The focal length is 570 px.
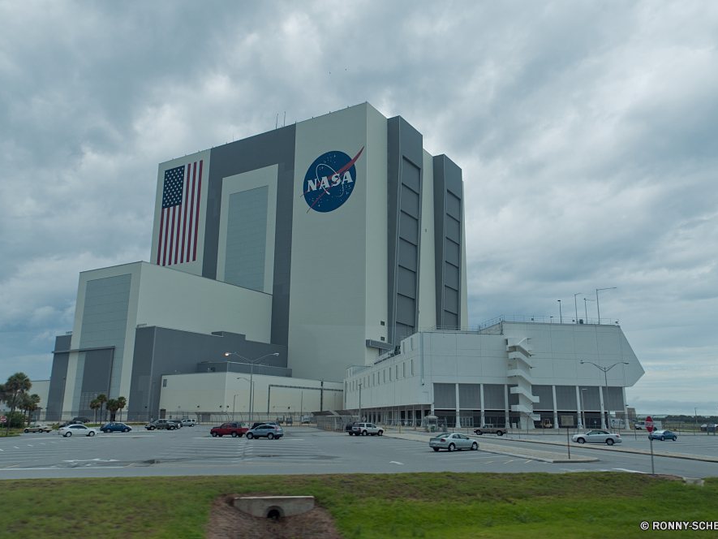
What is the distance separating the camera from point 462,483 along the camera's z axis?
2025 cm

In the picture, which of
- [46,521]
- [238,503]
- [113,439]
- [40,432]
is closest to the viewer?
[46,521]

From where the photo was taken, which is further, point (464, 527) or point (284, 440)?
point (284, 440)

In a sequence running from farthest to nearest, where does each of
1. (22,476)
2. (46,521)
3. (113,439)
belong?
(113,439) > (22,476) > (46,521)

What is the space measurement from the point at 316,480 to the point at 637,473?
13381 millimetres

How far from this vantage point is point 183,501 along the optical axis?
16.6m

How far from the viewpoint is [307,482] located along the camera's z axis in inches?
758

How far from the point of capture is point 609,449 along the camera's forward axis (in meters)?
43.3

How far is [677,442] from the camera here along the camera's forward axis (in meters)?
56.6

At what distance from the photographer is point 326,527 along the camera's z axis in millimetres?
16337

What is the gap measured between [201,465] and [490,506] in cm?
1398

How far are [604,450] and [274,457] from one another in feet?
80.2

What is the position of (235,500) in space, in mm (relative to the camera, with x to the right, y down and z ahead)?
(-3739, 7022, 17296)

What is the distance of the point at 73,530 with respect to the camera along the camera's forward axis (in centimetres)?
1434

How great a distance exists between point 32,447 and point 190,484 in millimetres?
30177

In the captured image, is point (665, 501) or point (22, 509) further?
point (665, 501)

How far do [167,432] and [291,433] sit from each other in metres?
17.1

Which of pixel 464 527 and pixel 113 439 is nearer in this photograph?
pixel 464 527

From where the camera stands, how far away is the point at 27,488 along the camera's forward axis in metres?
17.1

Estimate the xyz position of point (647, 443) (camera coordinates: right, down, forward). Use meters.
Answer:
(27.46, 16.61, 54.14)

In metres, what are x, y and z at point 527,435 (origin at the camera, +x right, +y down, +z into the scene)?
(19.92, 19.67, 67.24)

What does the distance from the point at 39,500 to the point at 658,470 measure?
2569cm

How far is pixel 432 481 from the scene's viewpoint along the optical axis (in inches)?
802
